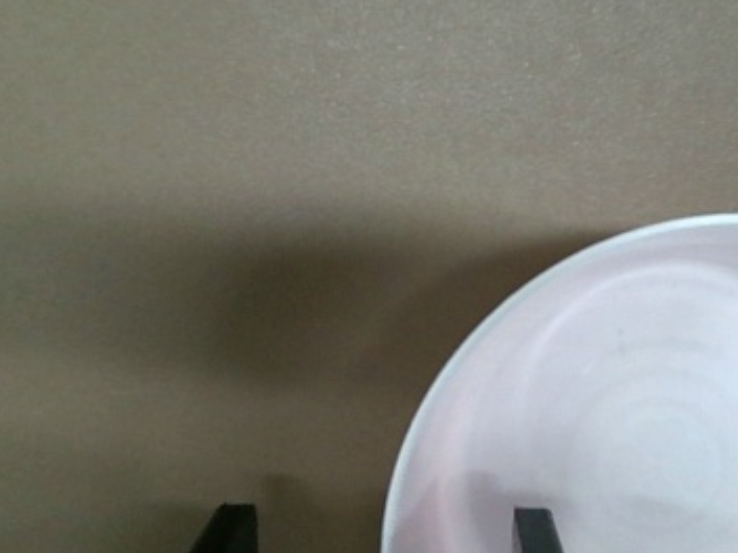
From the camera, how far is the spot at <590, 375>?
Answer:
Roughly 6.9 in from the viewpoint.
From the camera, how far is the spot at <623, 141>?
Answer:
Roughly 6.7 in from the viewpoint.
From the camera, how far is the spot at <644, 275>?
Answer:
Roughly 6.7 in from the viewpoint.
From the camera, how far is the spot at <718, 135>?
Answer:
Roughly 6.7 in from the viewpoint.
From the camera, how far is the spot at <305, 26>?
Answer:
Roughly 6.8 in from the viewpoint.
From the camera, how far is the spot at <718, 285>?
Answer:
Roughly 6.7 in from the viewpoint.
